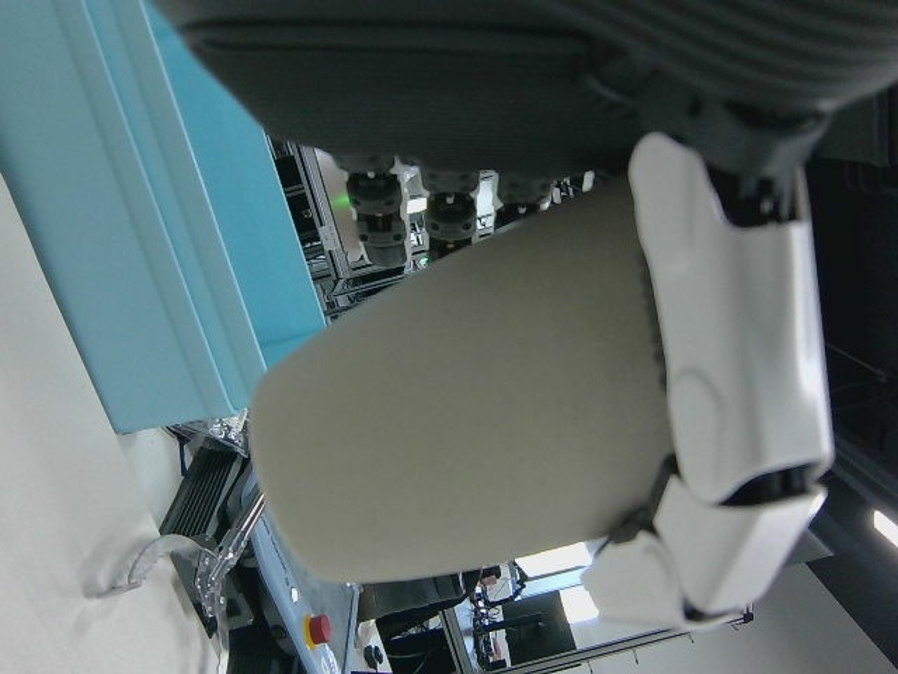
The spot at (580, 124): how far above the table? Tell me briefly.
Relative to the table, the height of the spot at (580, 124) is 30.0 cm.

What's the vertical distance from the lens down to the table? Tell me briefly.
The camera is 28.3 cm above the table.

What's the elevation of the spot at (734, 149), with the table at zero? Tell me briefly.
The spot at (734, 149) is 31.1 cm above the table.

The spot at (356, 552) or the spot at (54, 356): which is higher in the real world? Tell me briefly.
Of the spot at (356, 552) and the spot at (54, 356), the spot at (356, 552) is higher.

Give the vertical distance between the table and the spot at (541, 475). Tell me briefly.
The spot at (541, 475) is 28.3 cm above the table.

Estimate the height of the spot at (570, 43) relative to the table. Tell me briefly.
The spot at (570, 43) is 29.8 cm above the table.

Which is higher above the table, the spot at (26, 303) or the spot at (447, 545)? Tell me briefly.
The one that's higher is the spot at (447, 545).

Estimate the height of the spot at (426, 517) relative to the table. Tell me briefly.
Relative to the table, the height of the spot at (426, 517) is 26.1 cm.

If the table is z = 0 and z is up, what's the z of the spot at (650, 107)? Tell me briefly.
The spot at (650, 107) is 30.6 cm above the table.

